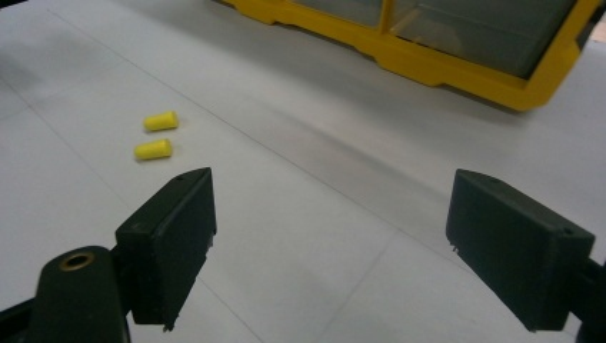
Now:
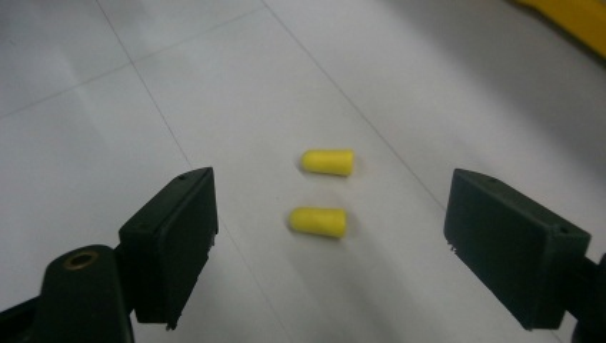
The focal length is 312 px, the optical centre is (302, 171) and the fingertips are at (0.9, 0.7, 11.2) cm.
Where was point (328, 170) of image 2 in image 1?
[160, 126]
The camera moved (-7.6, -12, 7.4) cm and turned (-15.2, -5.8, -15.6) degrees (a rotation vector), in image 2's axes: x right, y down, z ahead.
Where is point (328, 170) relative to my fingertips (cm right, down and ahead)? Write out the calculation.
In image 1: (160, 126)
Lens distortion: small
Corrected for the turn = (160, 126) rotated by (15.2, 5.8, 15.6) degrees = (215, 5)
Disparity in y = 5 - 170 = -165 px
Pixels from centre = 5 - 171 = -166 px
Depth = (focal length * move down - pixels from centre * move ahead) / disparity = (312 * (-12) - (-166) * 7.4) / (-165) = (-3744 - (-1228.4)) / (-165) = -2515.6 / (-165) = 15.2 cm
Right of the camera = (x - centre x) * depth / focal length = (328 - 302) * 15.2 / 312 = 1.3 cm
Down from the camera = (y - centre y) * depth / focal length = (170 - 171) * 15.2 / 312 = 0.0 cm
From the fingertips = (right, down, depth) - fingertips = (1.3, 0.0, 15.2) - (0.9, 0.7, 11.2) = (0.4, -0.7, 4.0) cm
If I closed now, would that point be between the fingertips? no
